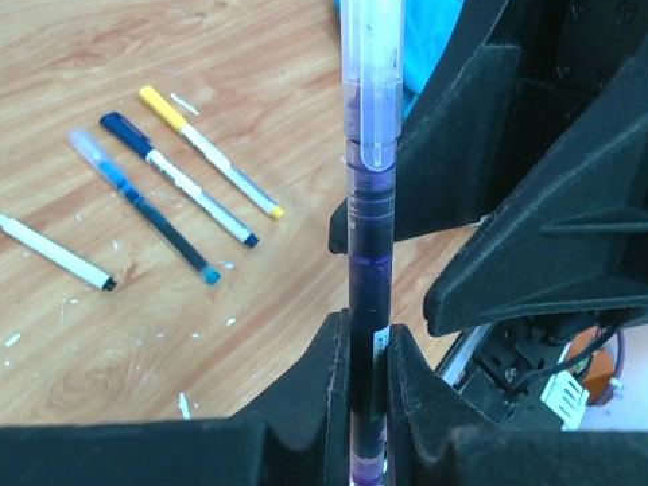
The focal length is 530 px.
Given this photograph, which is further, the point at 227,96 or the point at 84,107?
the point at 227,96

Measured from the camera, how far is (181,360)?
340mm

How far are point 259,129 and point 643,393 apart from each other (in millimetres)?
455

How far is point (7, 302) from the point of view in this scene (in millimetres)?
318

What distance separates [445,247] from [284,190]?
159 mm

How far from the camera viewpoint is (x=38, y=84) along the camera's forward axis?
1.294 ft

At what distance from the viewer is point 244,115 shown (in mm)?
459

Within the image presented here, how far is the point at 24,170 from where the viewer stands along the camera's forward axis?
360mm

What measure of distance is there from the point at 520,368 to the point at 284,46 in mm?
373

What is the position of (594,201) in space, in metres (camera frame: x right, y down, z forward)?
(0.069, -0.011, 0.129)

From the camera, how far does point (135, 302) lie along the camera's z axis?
1.139 ft

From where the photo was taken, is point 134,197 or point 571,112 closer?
point 571,112

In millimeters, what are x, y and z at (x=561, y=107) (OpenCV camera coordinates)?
(76, -44, 164)

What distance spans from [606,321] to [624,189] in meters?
0.301

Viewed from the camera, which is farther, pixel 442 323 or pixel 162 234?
pixel 162 234

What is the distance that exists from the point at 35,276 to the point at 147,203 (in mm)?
83

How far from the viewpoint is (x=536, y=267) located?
5.06 inches

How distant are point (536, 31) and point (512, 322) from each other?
342mm

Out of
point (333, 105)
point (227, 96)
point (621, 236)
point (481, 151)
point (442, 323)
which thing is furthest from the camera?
point (333, 105)

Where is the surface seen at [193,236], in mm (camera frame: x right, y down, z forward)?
(-92, -5, 385)

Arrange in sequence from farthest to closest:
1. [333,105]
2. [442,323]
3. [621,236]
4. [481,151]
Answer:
[333,105], [481,151], [621,236], [442,323]

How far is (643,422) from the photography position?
0.480 metres

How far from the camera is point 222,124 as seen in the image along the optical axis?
1.458 ft
